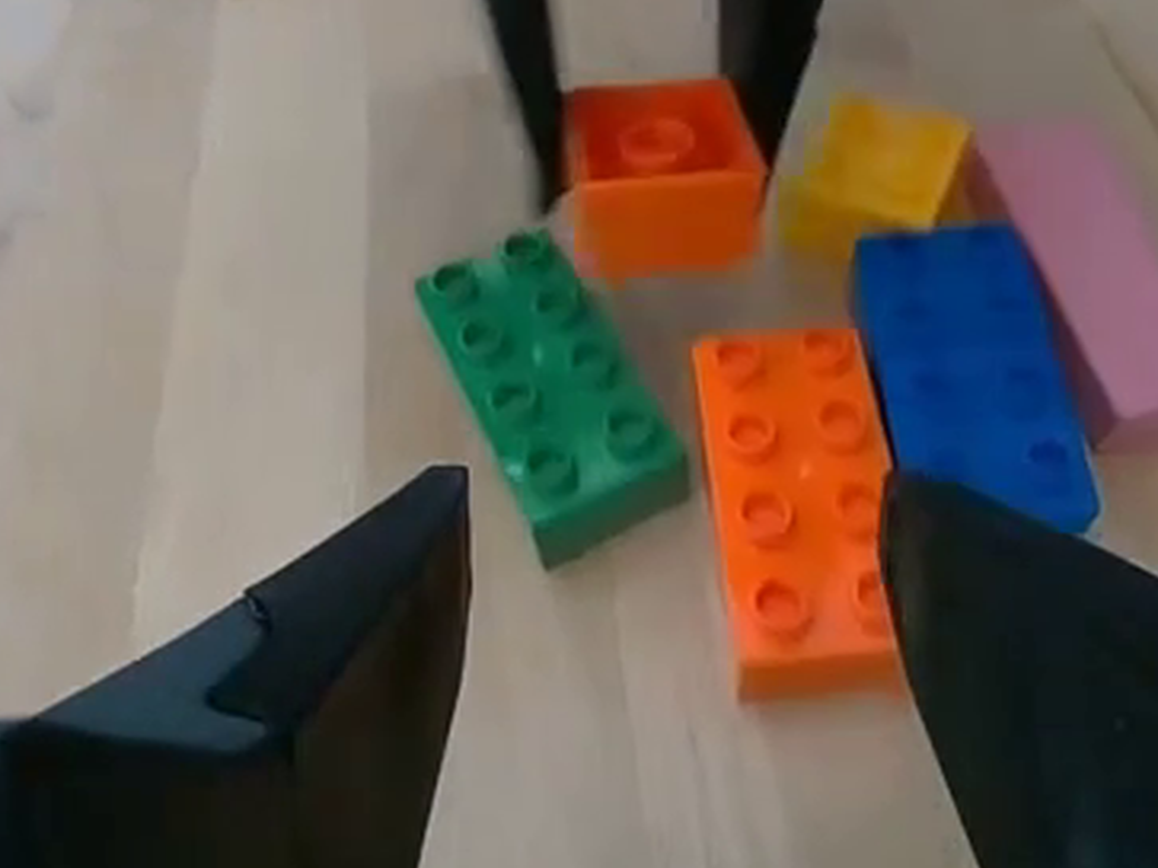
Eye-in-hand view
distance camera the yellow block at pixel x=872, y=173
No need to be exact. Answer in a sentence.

The camera is separated from the yellow block at pixel x=872, y=173 by 218 millimetres.

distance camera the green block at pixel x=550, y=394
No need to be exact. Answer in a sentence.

The camera is separated from the green block at pixel x=550, y=394 by 196 millimetres.

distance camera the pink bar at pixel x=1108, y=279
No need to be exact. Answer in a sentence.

The camera is separated from the pink bar at pixel x=1108, y=279 by 202 millimetres.

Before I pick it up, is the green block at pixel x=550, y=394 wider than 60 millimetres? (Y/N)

N

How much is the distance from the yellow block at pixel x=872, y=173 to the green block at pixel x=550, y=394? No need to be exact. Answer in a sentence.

The vector from the yellow block at pixel x=872, y=173 to the green block at pixel x=550, y=394 has a length of 84 millimetres.

